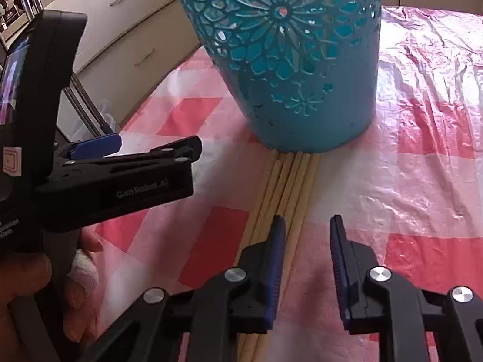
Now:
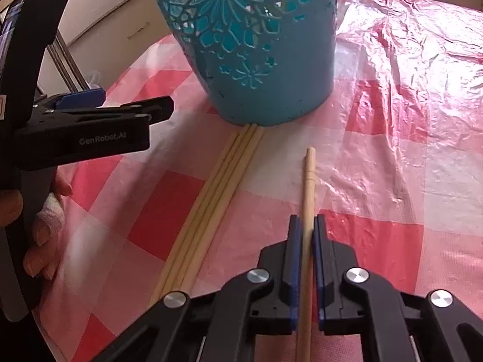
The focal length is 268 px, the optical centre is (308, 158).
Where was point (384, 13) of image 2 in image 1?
[406, 28]
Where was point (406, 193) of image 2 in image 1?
[466, 208]
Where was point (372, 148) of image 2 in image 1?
[427, 168]
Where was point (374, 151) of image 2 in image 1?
[429, 170]
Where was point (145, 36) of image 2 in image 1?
[153, 62]
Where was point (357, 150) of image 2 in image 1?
[413, 171]
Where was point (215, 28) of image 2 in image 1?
[269, 55]
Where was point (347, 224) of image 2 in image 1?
[416, 245]
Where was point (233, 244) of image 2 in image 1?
[305, 278]
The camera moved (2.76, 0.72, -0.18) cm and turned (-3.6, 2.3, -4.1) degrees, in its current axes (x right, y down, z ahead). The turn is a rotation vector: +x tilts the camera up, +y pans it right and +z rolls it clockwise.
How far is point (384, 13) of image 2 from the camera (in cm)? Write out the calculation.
Match in image 1: (406, 28)
Lens distortion: too large to triangulate
Estimated depth: about 27.4 cm
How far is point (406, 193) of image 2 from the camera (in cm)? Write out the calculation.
Match in image 1: (466, 208)
Lens distortion: too large to triangulate
Estimated depth: about 13.6 cm
